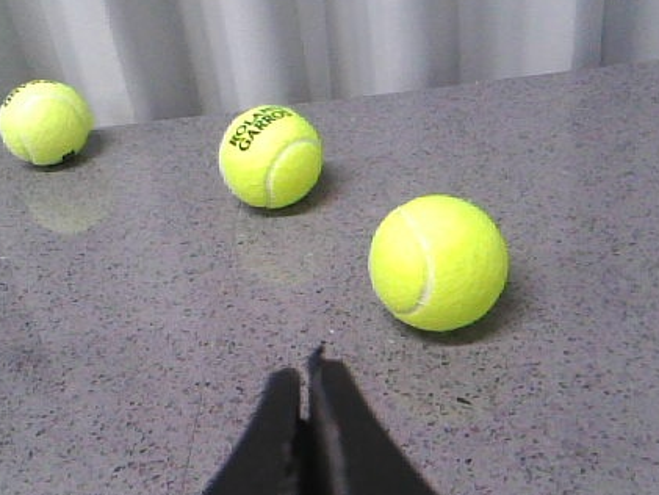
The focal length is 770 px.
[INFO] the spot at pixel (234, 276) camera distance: 45.6 cm
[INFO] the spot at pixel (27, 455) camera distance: 35.7 cm
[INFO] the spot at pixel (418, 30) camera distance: 64.5 cm
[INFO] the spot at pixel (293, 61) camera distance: 66.7 cm
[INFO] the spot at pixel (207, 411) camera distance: 36.8 cm
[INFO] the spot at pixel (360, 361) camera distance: 38.3 cm
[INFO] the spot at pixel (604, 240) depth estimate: 44.5 cm
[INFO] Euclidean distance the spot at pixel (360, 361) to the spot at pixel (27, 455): 16.2 cm
